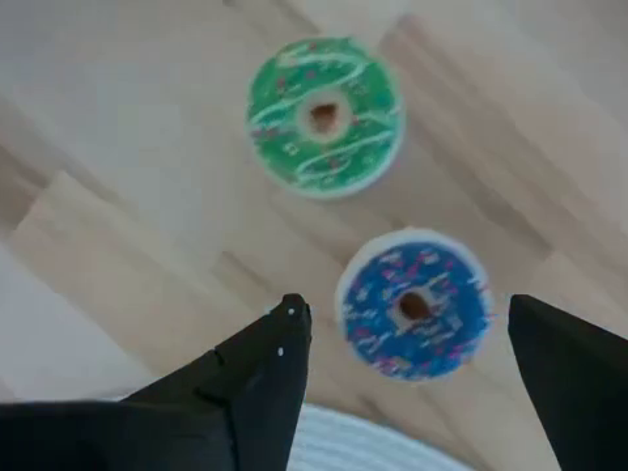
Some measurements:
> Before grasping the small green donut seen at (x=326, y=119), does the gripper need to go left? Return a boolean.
True
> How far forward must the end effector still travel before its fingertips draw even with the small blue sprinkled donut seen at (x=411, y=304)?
2 centimetres ahead.
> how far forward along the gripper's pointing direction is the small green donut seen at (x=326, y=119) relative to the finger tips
Something like 4 centimetres.
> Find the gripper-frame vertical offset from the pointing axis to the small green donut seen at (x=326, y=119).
Move 4 centimetres up.
